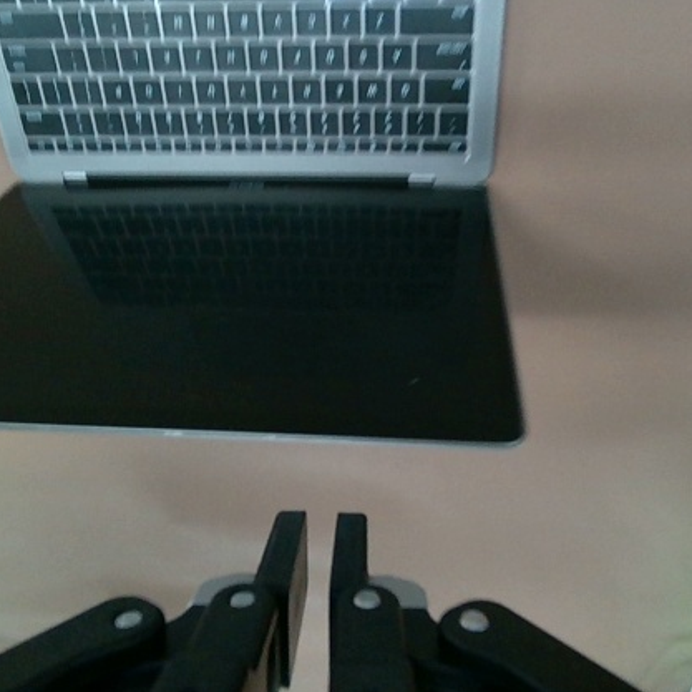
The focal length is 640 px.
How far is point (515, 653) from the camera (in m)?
0.100
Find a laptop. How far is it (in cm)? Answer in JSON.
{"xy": [238, 241], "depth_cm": 35.0}
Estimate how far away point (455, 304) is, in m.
0.300
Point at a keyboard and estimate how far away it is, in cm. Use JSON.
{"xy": [349, 57], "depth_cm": 35.9}
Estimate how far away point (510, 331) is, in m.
0.285
